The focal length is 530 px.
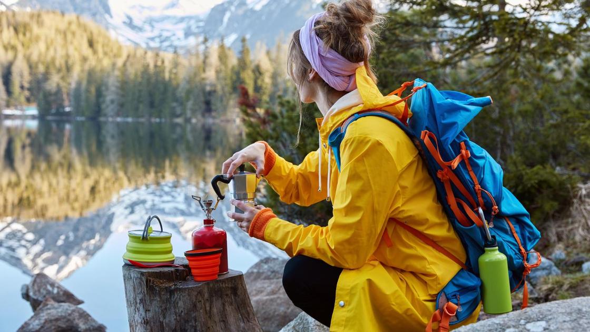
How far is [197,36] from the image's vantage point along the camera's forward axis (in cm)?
7481

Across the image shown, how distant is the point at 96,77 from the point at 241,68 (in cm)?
2733

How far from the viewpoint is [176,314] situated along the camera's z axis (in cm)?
229

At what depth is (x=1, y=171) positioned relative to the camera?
18031 mm

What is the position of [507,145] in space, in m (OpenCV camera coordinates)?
(2.88, -0.28, 7.23)

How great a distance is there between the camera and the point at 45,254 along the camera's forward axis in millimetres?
9328

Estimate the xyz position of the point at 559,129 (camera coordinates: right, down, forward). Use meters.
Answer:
(3.41, -0.47, 6.85)

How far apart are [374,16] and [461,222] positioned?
0.91 m

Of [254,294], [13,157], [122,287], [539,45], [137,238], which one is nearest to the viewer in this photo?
[137,238]

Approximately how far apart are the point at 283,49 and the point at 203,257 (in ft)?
201

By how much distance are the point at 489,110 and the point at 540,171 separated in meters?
1.44

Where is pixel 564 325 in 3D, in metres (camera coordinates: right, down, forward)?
(0.96, 0.57, 1.89)

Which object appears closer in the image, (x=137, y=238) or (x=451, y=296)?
(x=451, y=296)

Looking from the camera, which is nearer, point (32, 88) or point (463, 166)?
point (463, 166)

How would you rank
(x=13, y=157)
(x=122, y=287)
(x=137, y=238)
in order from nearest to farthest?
(x=137, y=238) < (x=122, y=287) < (x=13, y=157)

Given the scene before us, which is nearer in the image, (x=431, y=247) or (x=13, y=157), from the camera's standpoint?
(x=431, y=247)

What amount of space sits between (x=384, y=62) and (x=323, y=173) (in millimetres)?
4686

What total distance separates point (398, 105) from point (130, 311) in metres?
1.48

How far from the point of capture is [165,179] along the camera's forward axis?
16.5 m

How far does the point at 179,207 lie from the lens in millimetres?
12500

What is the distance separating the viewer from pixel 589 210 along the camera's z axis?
5.66 meters

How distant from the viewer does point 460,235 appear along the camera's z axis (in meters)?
2.04

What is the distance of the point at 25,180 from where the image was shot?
54.0 feet
